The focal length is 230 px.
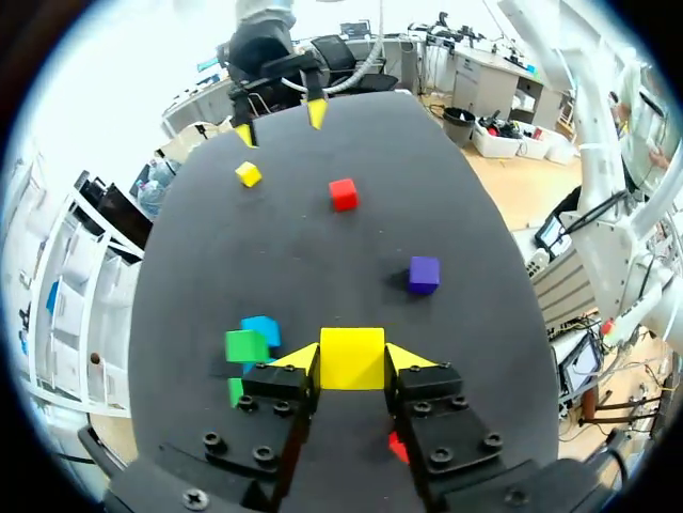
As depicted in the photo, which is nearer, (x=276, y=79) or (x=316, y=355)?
(x=316, y=355)

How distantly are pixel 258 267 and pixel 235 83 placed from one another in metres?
0.273

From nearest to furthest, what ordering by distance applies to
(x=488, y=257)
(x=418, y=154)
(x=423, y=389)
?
(x=423, y=389)
(x=488, y=257)
(x=418, y=154)

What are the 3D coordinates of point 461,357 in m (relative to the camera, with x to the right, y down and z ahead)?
(0.118, 0.103, 0.204)

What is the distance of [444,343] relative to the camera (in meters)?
0.215

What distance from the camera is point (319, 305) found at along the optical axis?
252 mm

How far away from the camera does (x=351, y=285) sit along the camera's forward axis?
0.258 meters

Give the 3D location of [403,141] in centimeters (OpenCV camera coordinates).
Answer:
(9.9, -22.6, 37.4)

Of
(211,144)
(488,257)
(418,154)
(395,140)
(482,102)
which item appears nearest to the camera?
(488,257)

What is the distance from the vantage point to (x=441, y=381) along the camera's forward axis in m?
0.067

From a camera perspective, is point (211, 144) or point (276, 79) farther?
point (211, 144)

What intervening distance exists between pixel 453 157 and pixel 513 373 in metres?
0.353

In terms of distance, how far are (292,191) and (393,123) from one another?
0.269 meters

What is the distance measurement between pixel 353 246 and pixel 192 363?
0.913 feet

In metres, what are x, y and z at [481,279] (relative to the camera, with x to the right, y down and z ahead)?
(0.159, 0.022, 0.241)

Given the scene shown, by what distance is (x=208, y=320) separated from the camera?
0.257 metres

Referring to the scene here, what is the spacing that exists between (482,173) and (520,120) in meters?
0.922

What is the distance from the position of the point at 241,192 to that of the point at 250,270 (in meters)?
0.170

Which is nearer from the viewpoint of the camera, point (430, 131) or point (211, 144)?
point (430, 131)

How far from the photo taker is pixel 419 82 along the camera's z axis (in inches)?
71.87

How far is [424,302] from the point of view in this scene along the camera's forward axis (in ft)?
0.782

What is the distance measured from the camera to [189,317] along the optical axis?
26.1 cm

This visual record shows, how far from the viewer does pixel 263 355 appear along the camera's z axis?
0.626 feet
